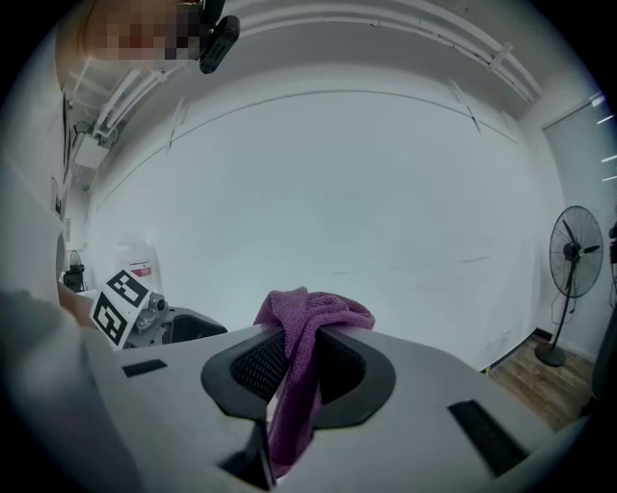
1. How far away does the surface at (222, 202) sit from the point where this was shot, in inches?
27.7 in.
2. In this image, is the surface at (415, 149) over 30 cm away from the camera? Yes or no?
Yes.
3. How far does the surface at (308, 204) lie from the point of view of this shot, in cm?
66.8 cm.
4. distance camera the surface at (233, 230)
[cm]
70.3 cm.
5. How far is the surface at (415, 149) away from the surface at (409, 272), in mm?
667 mm.
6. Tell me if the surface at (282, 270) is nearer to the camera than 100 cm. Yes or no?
Yes.
